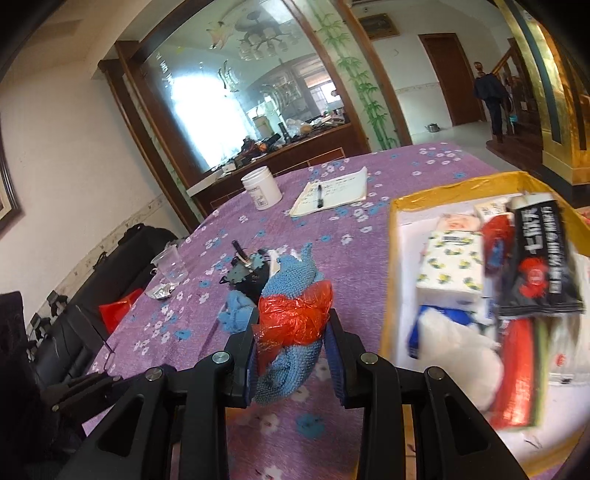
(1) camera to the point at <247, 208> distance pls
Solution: ~73.2 centimetres
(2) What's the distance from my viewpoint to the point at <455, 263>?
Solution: ~14.0 centimetres
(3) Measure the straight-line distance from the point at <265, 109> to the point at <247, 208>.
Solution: ~93.4 centimetres
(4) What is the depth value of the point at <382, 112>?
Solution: ~106.5 centimetres
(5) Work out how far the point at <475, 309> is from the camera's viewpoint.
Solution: ~12.2 centimetres
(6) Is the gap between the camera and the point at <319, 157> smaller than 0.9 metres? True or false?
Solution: false
